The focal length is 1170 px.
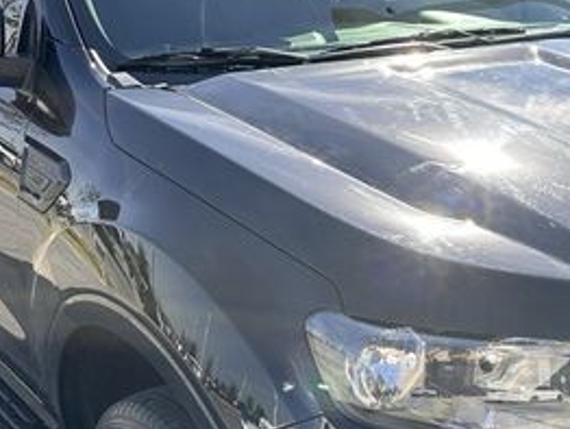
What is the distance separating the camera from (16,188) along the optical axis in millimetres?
2891

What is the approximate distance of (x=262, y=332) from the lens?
6.52 ft

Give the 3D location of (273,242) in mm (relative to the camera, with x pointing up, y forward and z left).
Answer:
(-49, 2031, 20)

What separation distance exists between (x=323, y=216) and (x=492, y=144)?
495 millimetres

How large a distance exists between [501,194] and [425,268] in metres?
0.30

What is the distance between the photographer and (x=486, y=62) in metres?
2.97

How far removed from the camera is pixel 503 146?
91.7 inches

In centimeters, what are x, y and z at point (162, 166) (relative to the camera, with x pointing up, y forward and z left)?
(9, 234, 24)

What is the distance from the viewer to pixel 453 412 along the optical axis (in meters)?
1.84

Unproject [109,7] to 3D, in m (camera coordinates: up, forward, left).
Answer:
(0.49, 2.89, 0.42)

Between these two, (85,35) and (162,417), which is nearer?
(162,417)

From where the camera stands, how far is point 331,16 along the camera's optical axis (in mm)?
3155

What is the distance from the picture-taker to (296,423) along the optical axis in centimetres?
191

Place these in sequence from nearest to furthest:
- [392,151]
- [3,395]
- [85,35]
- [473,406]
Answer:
[473,406]
[392,151]
[85,35]
[3,395]

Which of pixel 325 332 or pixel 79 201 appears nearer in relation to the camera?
pixel 325 332

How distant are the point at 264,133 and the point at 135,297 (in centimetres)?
41

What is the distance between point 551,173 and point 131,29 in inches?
45.4

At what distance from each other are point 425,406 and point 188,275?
0.54m

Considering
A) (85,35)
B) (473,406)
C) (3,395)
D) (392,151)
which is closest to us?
(473,406)

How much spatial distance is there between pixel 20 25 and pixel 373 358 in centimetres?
154

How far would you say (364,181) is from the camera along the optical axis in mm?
2148

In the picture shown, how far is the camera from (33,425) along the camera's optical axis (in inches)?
122

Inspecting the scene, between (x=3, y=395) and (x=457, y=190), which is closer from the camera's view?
(x=457, y=190)
